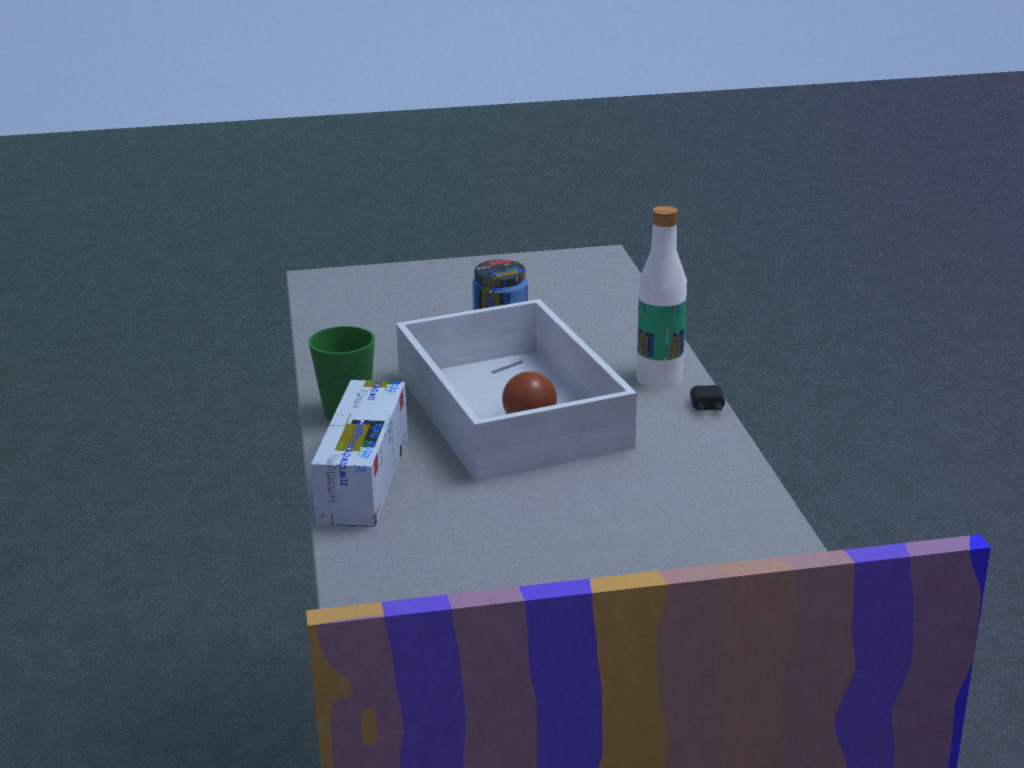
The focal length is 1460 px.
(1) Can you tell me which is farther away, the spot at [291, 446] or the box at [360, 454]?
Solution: The spot at [291, 446].
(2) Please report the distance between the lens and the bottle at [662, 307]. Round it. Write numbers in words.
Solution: One hundred eighty-three centimetres.
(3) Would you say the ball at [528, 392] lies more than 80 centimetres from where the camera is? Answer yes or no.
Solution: Yes.
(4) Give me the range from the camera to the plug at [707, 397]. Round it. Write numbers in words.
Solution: One hundred eighty-one centimetres.
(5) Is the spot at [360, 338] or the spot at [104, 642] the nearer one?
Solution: The spot at [360, 338].
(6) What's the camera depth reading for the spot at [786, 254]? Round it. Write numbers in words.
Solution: Four hundred seventy-one centimetres.
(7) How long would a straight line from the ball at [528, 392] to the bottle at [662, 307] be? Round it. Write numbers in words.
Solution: Twenty-one centimetres.
